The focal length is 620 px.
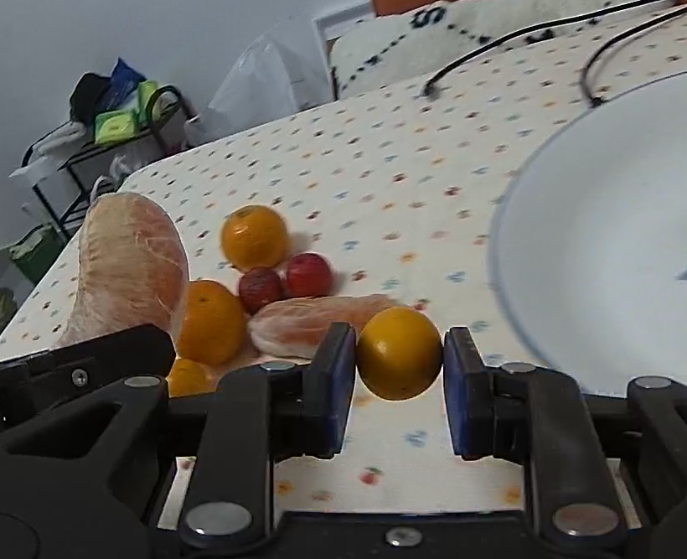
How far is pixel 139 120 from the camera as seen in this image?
5.744 feet

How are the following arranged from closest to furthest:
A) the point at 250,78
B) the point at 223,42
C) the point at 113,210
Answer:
the point at 113,210 → the point at 250,78 → the point at 223,42

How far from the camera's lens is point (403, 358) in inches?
5.14

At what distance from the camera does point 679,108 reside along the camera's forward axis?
0.822 feet

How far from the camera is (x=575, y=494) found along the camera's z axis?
0.210 feet

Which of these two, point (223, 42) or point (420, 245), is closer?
point (420, 245)

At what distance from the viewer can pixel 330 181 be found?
39.9 cm

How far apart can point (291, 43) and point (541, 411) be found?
173.3 centimetres

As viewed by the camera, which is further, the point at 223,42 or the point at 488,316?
the point at 223,42

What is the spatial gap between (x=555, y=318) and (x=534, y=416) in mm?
127

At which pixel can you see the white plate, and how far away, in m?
(637, 157), 0.254 m

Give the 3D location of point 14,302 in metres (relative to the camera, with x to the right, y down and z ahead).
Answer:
(-1.334, 0.130, 2.295)

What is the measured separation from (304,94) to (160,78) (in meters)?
0.581

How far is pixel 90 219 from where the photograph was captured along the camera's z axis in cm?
21.7

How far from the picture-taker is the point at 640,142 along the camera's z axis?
0.836 feet

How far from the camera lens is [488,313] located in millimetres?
252

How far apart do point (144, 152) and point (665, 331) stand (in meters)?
1.817

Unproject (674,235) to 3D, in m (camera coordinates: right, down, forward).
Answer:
(0.133, -0.015, 0.228)
